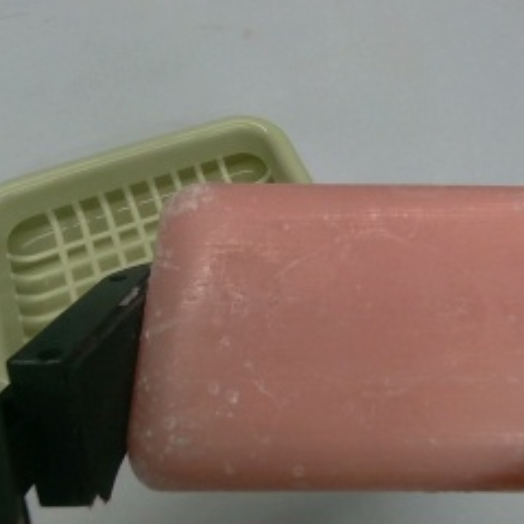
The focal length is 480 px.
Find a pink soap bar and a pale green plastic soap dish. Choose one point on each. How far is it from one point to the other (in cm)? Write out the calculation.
Pink soap bar: at (374, 356), depth ≈ 6.9 cm
Pale green plastic soap dish: at (55, 230), depth ≈ 18.2 cm
Difference in the image plane ≈ 11.1 cm
Depth difference = 18.2 - 6.9 = 11.3 cm
Straight-line distance = √(difference in the image plane² + depth difference²) = √(11.1² + 11.3²) = 15.8 cm
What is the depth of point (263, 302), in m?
0.07
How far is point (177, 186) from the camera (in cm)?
19.5
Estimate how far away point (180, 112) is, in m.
0.23
